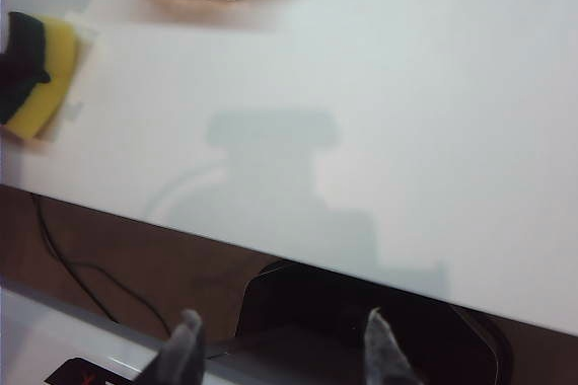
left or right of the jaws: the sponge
left
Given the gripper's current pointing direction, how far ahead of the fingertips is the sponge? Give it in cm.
29.0 centimeters
